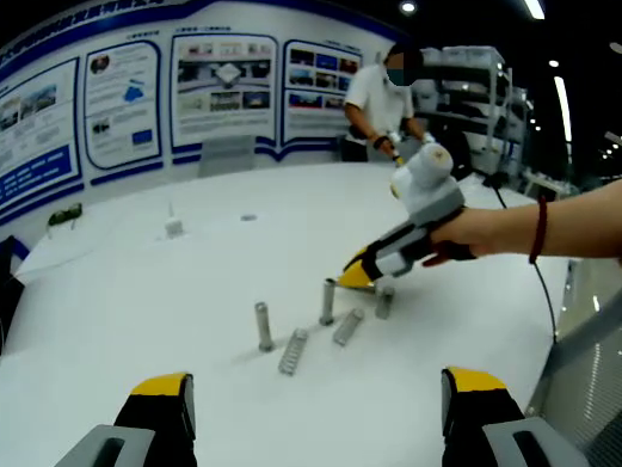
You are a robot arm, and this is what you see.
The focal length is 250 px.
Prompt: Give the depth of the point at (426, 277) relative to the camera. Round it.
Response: 0.36 m

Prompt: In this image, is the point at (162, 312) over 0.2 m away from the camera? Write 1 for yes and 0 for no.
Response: 1

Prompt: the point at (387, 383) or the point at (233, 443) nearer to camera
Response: the point at (233, 443)

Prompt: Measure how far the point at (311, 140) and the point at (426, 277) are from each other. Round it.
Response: 2.35 m

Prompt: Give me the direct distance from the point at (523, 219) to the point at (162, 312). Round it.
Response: 0.42 m

